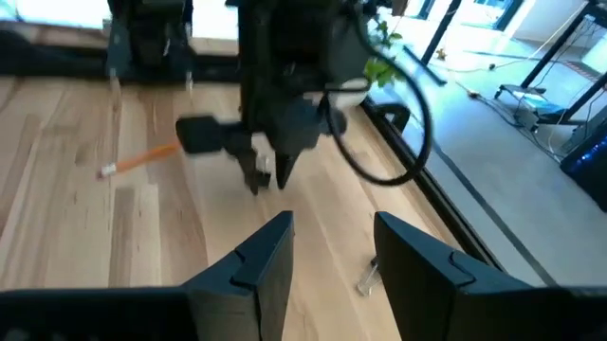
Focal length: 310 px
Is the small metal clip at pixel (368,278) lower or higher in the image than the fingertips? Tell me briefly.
In the image, the small metal clip at pixel (368,278) appears lower than the fingertips.

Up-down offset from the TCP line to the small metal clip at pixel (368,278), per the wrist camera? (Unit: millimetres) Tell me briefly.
Should be 180 millimetres down.

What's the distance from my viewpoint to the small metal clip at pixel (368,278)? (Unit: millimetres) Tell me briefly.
348 millimetres or so.

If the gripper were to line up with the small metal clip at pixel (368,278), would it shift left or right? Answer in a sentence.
That's right.

